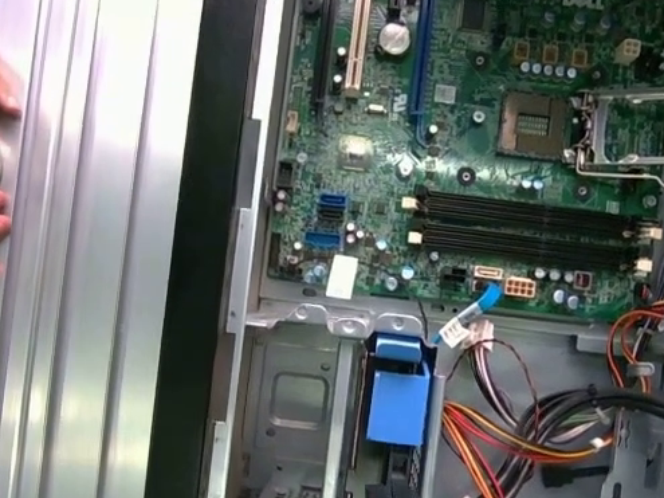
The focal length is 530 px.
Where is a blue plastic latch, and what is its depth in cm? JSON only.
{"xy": [400, 393], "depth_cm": 19.8}
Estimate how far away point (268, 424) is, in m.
0.352
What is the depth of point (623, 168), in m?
0.333
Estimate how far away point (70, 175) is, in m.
0.356
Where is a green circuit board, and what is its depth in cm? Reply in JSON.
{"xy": [519, 40], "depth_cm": 33.5}
